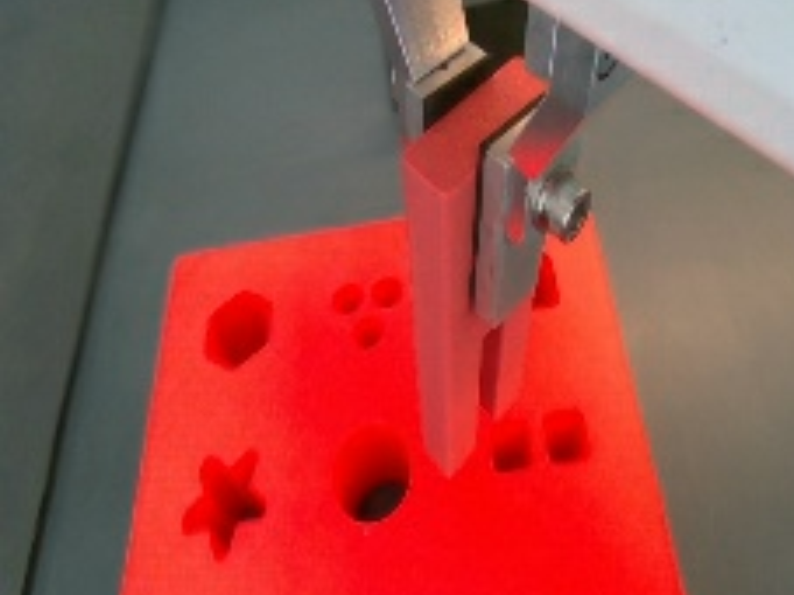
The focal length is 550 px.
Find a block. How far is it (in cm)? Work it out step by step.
Position in the image: (299, 554)
Opposite edges: (134, 516), (662, 516)
Apparent size = 662 - 134 = 528 px
True size ≈ 22.9 cm
Depth = focal length · true size / apparent size = 550 · 22.9 / 528 = 23.9 cm
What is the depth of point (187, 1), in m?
0.50
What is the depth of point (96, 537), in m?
0.29
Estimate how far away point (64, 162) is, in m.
0.37
